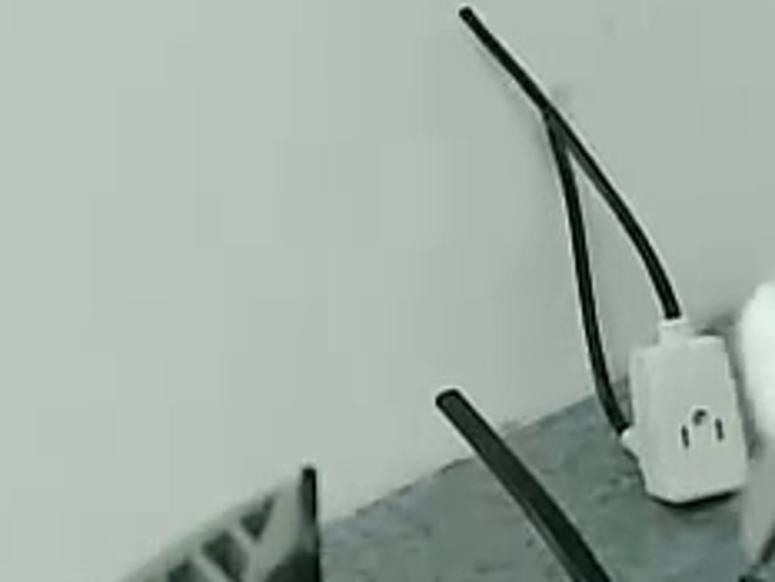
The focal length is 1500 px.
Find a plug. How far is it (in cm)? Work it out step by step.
Position in the image: (683, 437)
Edges: (663, 324), (698, 501)
Size in pixels = √((698 - 663)² + (501 - 324)²) = 180 px
Actual size ≈ 5.7 cm
Depth = focal length · actual size / size in pixels = 1500 · 5.7 / 180 = 47.5 cm
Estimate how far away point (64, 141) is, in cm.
47.7
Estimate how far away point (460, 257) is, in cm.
54.7
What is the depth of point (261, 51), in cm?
49.7
